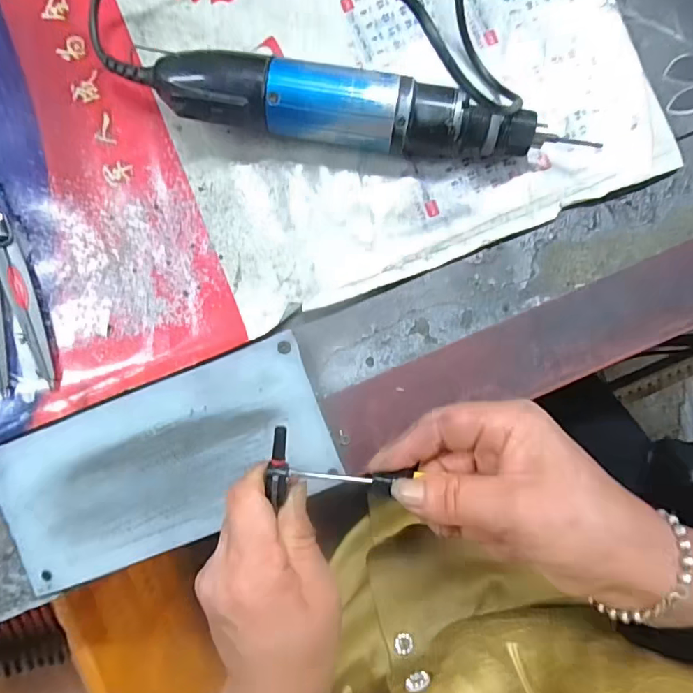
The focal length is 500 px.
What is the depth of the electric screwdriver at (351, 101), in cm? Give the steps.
Opposite edges: (153, 78), (603, 146)
Real span across the line of sight ≈ 25.6 cm
Span in the image = sqrt((603 - 153)^2 + (146 - 78)^2) = 455 px
Distance from the camera = focal length * real span / span in the image = 500 * 25.6 / 455 = 28.1 cm
